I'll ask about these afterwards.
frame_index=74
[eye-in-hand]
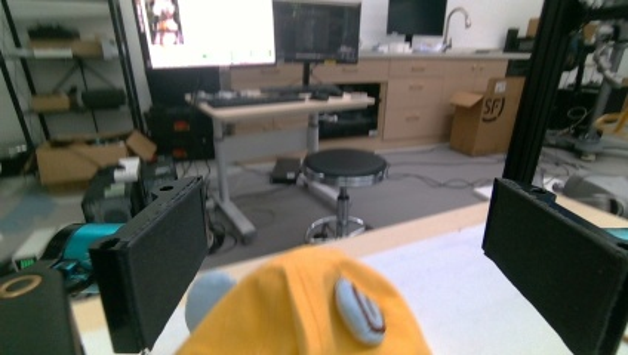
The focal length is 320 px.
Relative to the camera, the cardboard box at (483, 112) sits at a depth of 2.6 meters.
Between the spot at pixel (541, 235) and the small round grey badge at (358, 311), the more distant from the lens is the small round grey badge at (358, 311).
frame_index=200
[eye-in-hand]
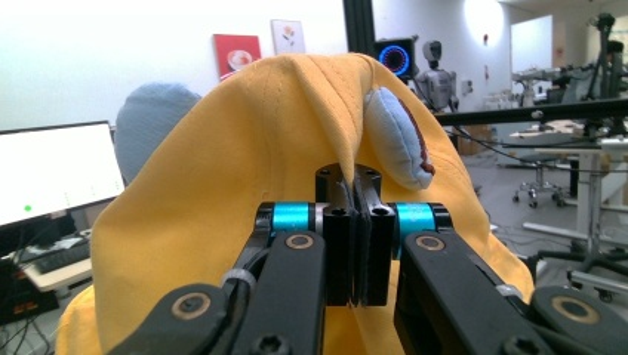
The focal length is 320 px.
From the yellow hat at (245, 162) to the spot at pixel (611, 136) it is 1.7 meters.
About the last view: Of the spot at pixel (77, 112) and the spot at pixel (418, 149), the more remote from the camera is the spot at pixel (77, 112).
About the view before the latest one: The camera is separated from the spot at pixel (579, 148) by 2.9 meters.
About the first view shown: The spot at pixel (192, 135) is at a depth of 2.5 meters.
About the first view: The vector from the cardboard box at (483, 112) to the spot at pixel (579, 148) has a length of 1.0 meters.
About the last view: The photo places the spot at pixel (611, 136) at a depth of 1.3 meters.
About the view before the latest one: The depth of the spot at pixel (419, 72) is 2.8 meters.
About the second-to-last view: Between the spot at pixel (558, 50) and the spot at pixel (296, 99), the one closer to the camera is the spot at pixel (558, 50).
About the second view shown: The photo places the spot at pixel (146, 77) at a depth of 2.7 meters.
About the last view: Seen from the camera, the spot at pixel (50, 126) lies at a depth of 1.3 meters.
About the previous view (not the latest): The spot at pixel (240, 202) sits 2.0 meters from the camera.
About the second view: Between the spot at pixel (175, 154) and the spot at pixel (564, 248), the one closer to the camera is the spot at pixel (175, 154).
